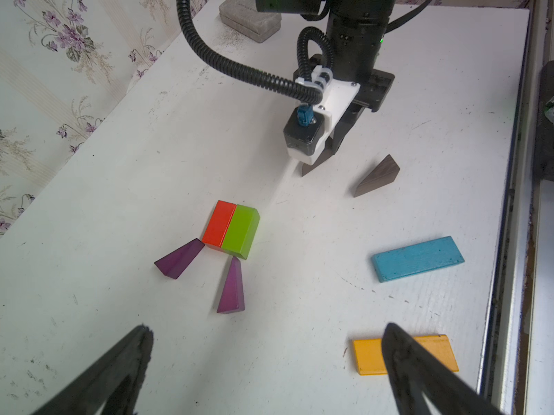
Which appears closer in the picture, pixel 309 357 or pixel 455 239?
pixel 309 357

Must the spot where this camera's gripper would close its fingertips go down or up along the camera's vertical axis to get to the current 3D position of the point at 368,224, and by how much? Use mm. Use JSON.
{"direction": "up", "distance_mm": 28}

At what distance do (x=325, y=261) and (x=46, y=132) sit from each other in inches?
22.25

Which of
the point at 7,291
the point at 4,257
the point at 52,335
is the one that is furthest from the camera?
the point at 4,257

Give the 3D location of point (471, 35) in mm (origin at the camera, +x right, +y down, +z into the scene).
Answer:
(341, -284, 423)

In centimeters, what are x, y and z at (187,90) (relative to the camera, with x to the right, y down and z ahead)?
(-19.2, -23.4, 48.4)

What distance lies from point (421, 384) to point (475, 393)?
0.013 metres

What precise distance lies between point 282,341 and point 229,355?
63 mm

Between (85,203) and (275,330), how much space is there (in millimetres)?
385

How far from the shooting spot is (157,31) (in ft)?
1.895

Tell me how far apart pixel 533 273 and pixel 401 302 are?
0.143 m

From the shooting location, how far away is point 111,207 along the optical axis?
384 mm

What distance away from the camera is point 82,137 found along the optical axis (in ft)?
1.605

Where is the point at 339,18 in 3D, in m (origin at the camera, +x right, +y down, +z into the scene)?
(0.055, -0.158, 0.209)

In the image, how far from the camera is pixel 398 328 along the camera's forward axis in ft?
0.294

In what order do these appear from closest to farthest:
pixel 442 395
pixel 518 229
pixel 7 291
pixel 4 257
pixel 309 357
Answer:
1. pixel 442 395
2. pixel 309 357
3. pixel 518 229
4. pixel 7 291
5. pixel 4 257

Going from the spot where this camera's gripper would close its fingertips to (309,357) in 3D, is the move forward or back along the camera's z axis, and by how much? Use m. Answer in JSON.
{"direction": "forward", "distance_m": 0.164}

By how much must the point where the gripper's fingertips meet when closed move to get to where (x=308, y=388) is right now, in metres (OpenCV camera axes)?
(0.037, 0.128, 0.153)

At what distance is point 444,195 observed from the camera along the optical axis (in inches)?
12.32

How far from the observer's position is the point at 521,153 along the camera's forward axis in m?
0.323

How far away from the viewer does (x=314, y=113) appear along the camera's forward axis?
0.217m

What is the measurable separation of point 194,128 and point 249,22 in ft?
0.889

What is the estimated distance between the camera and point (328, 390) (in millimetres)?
246

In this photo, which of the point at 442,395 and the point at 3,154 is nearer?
the point at 442,395

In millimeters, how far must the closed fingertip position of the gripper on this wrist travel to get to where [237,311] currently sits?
199

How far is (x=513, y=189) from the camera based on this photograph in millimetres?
307

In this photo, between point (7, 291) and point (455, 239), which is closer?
point (455, 239)
